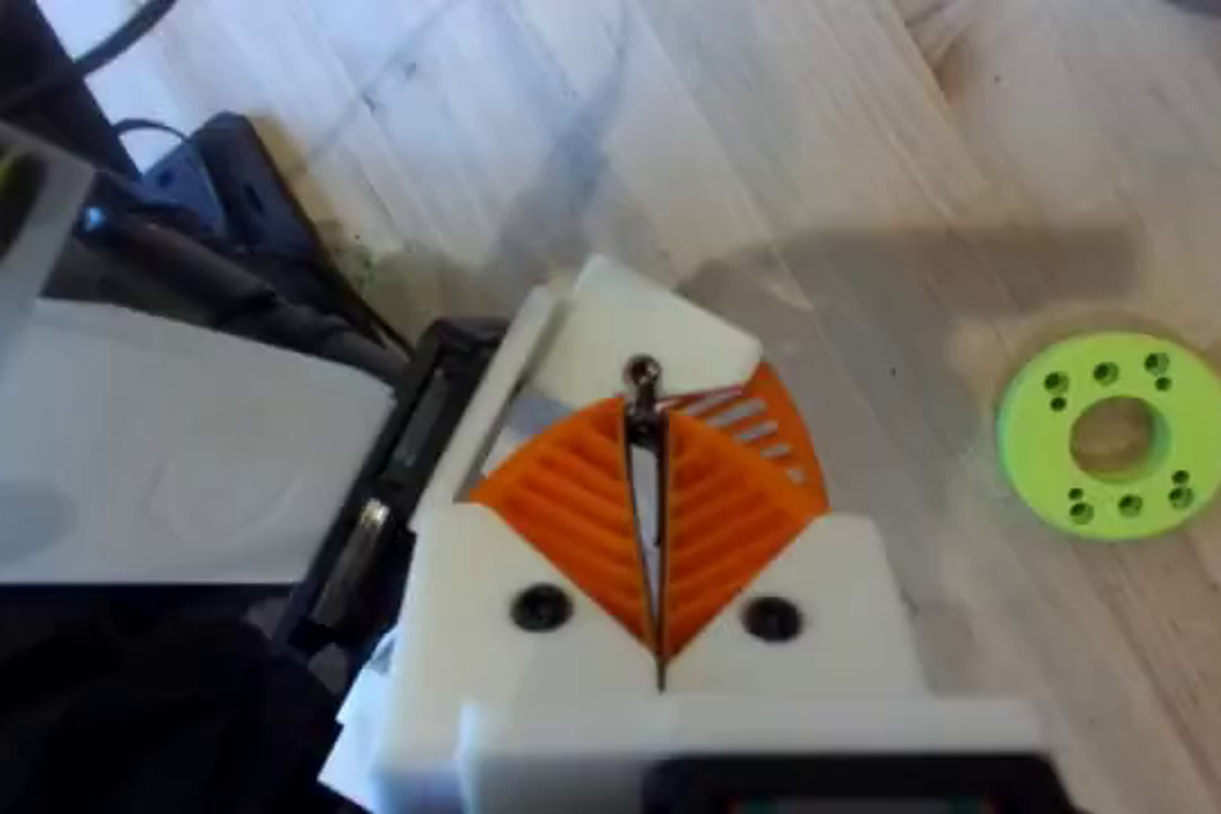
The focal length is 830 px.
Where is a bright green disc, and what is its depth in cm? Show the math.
Location: (1127, 505)
Opposite edges: (1116, 333), (1116, 539)
Size in pixels = 539 − 333 = 206 px
Actual size ≈ 8.7 cm
Distance = focal length × actual size / size in pixels = 830 × 8.7 / 206 = 35.1 cm
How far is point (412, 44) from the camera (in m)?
0.395
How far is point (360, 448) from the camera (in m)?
0.210
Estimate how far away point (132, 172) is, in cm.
43.5
